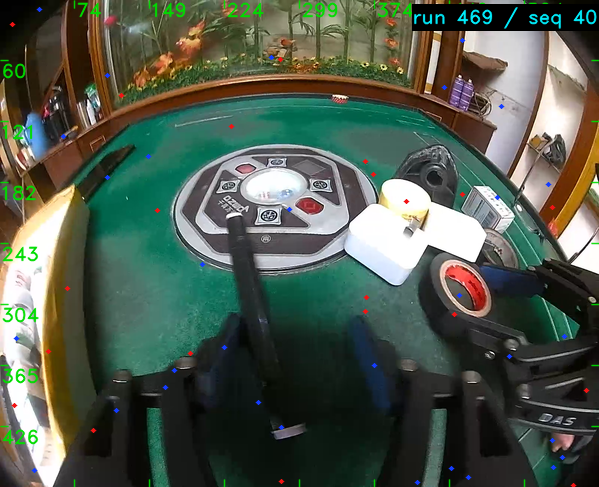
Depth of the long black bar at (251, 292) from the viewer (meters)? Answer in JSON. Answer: {"result_m": 0.129}
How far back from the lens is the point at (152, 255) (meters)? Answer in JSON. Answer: {"result_m": 0.156}
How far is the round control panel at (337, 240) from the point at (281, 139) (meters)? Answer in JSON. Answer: {"result_m": 0.193}
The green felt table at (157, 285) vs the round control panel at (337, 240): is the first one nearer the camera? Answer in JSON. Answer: {"result": true}
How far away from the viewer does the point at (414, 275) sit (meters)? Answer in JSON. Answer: {"result_m": 0.149}
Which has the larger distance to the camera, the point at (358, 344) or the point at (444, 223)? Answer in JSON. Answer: {"result": "point at (444, 223)"}
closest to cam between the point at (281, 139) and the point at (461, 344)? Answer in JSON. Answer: {"result": "point at (461, 344)"}
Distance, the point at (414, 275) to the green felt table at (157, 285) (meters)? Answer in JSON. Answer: {"result_m": 0.182}
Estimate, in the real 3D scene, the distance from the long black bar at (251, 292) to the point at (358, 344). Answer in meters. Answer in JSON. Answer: {"result_m": 0.066}
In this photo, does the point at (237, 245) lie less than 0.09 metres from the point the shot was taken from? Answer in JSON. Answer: {"result": false}
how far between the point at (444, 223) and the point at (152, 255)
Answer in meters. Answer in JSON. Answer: {"result_m": 0.217}
